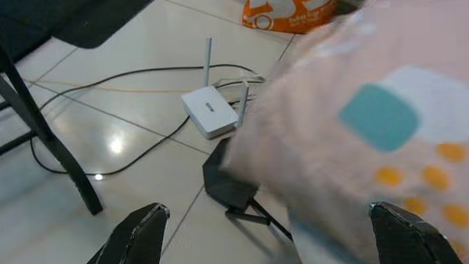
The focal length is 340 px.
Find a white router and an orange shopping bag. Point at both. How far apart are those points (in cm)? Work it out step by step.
White router: at (208, 110), depth ≈ 88.3 cm
Orange shopping bag: at (285, 6), depth ≈ 106.9 cm
Difference in the image plane ≈ 42.9 cm
Depth difference = 106.9 - 88.3 = 18.6 cm
Distance = √(difference in the image plane² + depth difference²) = √(42.9² + 18.6²) = 46.8 cm
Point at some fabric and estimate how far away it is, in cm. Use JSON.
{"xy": [386, 107], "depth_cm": 26.3}
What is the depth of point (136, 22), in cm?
110.7
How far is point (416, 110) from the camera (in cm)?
25.7
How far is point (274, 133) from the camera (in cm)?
30.6
